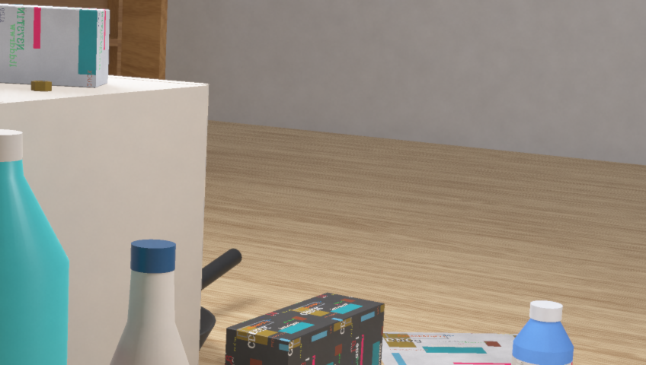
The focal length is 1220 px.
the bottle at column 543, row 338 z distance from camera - 1.14 m.
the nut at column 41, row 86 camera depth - 0.88 m.
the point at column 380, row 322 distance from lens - 1.22 m.
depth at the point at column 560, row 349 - 1.13 m.
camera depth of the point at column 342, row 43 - 3.67 m.
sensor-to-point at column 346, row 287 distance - 1.72 m.
